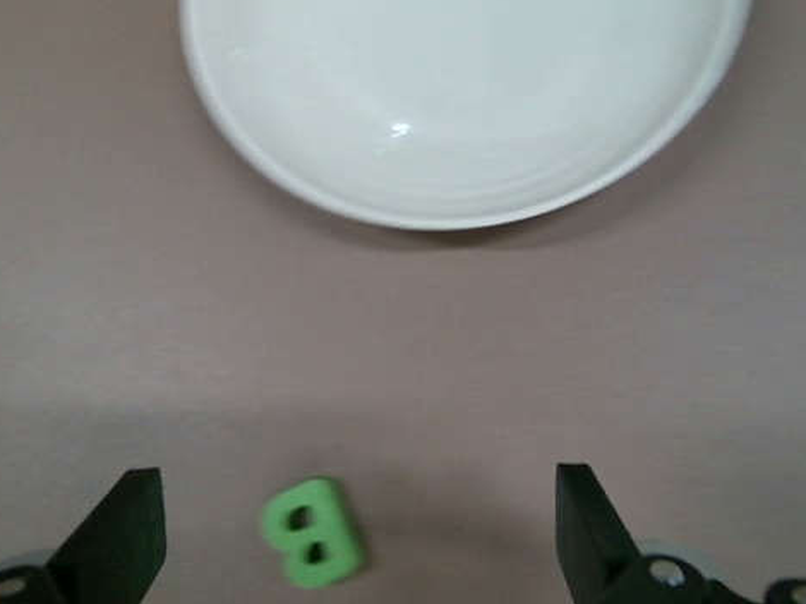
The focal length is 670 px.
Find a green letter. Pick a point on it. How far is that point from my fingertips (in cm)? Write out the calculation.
Where the fingertips would meet: at (360, 477), depth ≈ 16.4 cm
Green letter: at (306, 524), depth ≈ 21.9 cm
Forward = object depth - fingertip depth = 21.9 - 16.4 = 5.5 cm
Right of the fingertips ≈ -2.2 cm
Down from the fingertips ≈ 3.6 cm
Straight-line distance = √(forward² + right² + down²) = √(5.5² + (-2.2)² + 3.6²) = 6.9 cm
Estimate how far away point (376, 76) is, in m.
0.254
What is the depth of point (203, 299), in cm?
24.8
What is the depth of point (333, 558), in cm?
21.1
